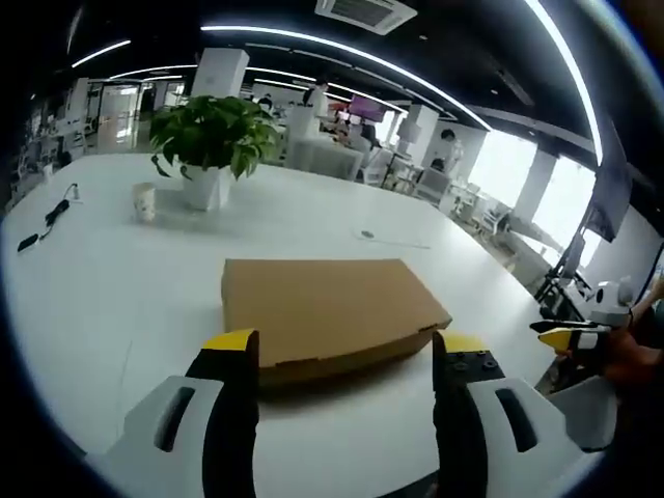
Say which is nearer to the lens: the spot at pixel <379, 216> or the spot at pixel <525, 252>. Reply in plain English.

The spot at pixel <379, 216> sits closer.

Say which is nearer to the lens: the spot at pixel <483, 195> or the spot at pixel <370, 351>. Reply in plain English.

The spot at pixel <370, 351> sits closer.

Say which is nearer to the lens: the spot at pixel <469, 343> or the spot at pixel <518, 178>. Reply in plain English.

The spot at pixel <469, 343> sits closer.

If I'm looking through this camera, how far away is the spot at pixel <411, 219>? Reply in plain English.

It's 92.4 centimeters away.

